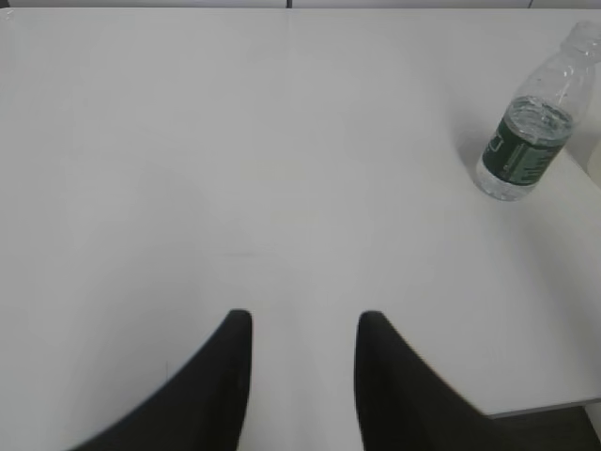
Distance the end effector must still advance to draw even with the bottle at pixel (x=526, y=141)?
30.1 centimeters
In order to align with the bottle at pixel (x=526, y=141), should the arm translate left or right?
Right
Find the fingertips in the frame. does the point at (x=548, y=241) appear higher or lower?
Higher
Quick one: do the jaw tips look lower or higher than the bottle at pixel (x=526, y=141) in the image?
Lower
